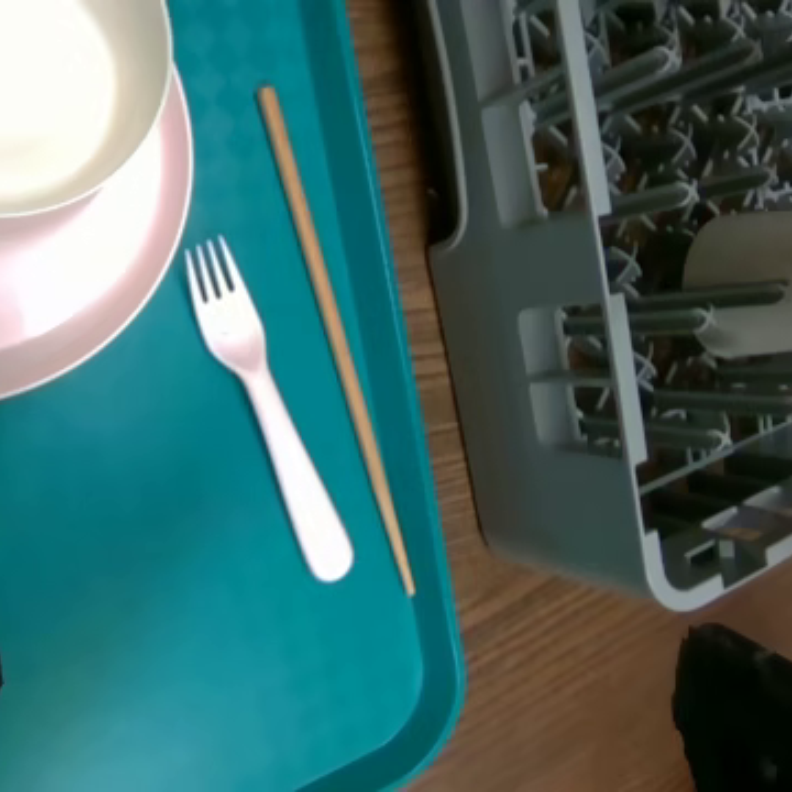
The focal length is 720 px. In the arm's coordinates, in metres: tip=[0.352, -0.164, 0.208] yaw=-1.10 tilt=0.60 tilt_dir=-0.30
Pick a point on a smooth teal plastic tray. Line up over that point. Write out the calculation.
Smooth teal plastic tray: at (64, 509)
Spot straight below the gripper: (110, 460)
Gap right in the picture ≈ -0.018 m
Gap up in the picture ≈ -0.019 m
Picture right, in the arm's axes = (cos(yaw), sin(yaw)) = (cos(-1.10), sin(-1.10)) = (0.454, -0.891)
Picture up, in the arm's axes = (-sin(yaw), cos(yaw)) = (0.891, 0.454)
Move = gap right * picture right + gap up * picture up = -0.018 * (0.454, -0.891) + (-0.019) * (0.891, 0.454) = (-0.025, 0.007) m
Goal = tip + move = (0.352, -0.164) + (-0.025, 0.007) = (0.327, -0.157) m
Distance to move = sqrt((-0.025)^2 + 0.007^2) = 0.026 m
Already lined up (within 0.02 m)? 0.026 >= 0.02, so no
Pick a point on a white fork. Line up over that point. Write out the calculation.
White fork: at (232, 326)
Spot straight below the gripper: (110, 460)
Gap right in the picture ≈ 0.048 m
Gap up in the picture ≈ 0.054 m
Picture right, in the arm's axes = (cos(yaw), sin(yaw)) = (cos(-1.10), sin(-1.10)) = (0.454, -0.891)
Picture up, in the arm's axes = (-sin(yaw), cos(yaw)) = (0.891, 0.454)
Move = gap right * picture right + gap up * picture up = 0.048 * (0.454, -0.891) + 0.054 * (0.891, 0.454) = (0.070, -0.018) m
Goal = tip + move = (0.352, -0.164) + (0.070, -0.018) = (0.422, -0.182) m
Distance to move = sqrt(0.070^2 + (-0.018)^2) = 0.072 m
Already lined up (within 0.02 m)? 0.072 >= 0.02, so no
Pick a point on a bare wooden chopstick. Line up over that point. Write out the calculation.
Bare wooden chopstick: at (271, 106)
Spot straight below the gripper: (110, 460)
Gap right in the picture ≈ 0.065 m
Gap up in the picture ≈ 0.148 m
Picture right, in the arm's axes = (cos(yaw), sin(yaw)) = (cos(-1.10), sin(-1.10)) = (0.454, -0.891)
Picture up, in the arm's axes = (-sin(yaw), cos(yaw)) = (0.891, 0.454)
Move = gap right * picture right + gap up * picture up = 0.065 * (0.454, -0.891) + 0.148 * (0.891, 0.454) = (0.161, 0.009) m
Goal = tip + move = (0.352, -0.164) + (0.161, 0.009) = (0.513, -0.155) m
Distance to move = sqrt(0.161^2 + 0.009^2) = 0.161 m
Already lined up (within 0.02 m)? 0.161 >= 0.02, so no
